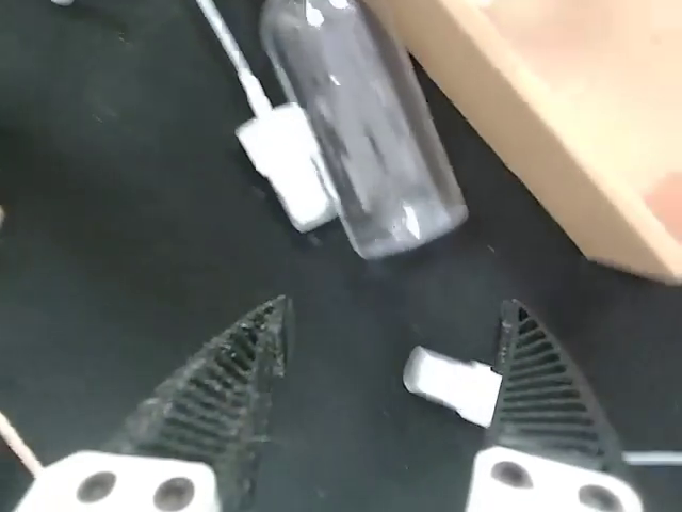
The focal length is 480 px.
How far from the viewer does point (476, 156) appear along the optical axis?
0.635ft

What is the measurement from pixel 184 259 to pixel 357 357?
80mm

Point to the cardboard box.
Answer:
[553, 128]

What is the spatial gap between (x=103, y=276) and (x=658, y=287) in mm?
228

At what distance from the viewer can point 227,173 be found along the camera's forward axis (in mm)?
185

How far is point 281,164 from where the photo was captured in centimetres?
17.3

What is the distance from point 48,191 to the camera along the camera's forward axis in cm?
18.1

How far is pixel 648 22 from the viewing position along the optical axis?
193 mm

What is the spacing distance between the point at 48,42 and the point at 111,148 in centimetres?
4.3

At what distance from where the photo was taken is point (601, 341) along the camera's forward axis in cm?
20.9

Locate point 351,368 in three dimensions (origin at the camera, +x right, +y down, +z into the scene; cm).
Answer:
(0.7, 4.9, 20.1)

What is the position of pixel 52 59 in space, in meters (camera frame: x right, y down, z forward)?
(-0.102, -0.070, 0.175)

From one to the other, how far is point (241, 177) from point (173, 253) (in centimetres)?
4.0

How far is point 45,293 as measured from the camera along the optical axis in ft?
0.610

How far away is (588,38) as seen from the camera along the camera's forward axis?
192mm
